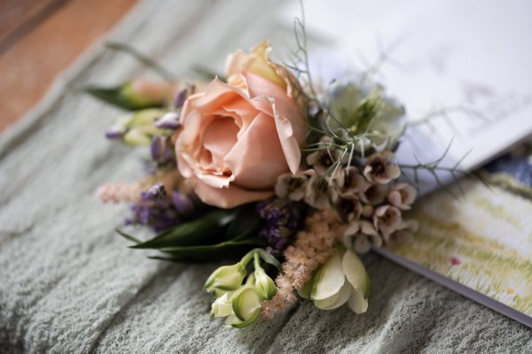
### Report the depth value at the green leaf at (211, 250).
22.6cm

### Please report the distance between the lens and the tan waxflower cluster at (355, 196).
22.4cm

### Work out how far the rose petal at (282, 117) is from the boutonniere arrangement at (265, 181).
2.8cm

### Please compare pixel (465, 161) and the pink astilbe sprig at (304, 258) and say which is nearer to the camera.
The pink astilbe sprig at (304, 258)

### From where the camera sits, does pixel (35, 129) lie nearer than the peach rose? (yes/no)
No

